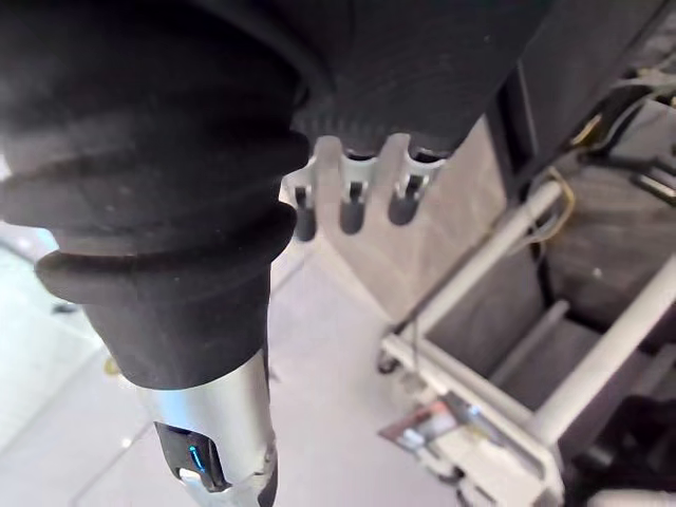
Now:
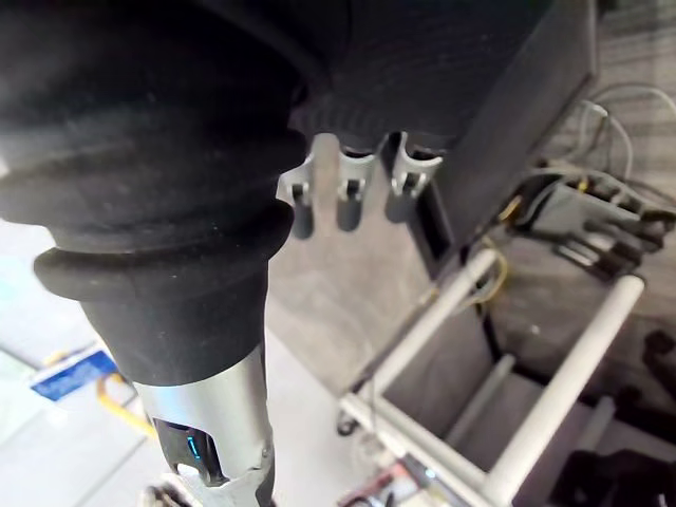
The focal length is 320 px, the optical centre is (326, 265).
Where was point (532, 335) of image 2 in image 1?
[593, 279]
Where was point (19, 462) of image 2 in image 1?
[95, 385]
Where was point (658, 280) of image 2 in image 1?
out of view
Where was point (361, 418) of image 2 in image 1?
[403, 358]
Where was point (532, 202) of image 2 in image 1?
[614, 122]
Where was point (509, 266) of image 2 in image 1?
[576, 201]
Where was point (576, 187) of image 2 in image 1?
[668, 103]
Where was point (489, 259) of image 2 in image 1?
[554, 193]
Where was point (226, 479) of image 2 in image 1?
moved
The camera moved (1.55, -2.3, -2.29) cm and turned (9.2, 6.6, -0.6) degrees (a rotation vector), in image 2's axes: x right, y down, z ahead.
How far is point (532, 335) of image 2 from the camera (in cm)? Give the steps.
Same point in image 1: (593, 279)
Lens distortion: small
Without the rotation = (593, 279) rotated by (-9.2, -6.6, 0.6) degrees = (540, 330)
Parallax in x = 540 - 532 = 8 px, too small to triangulate
Depth by eye ≈ 117.4 cm
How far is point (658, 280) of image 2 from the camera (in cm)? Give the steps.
Same point in image 1: out of view, so can't triangulate
Depth by eye ≈ 78.0 cm
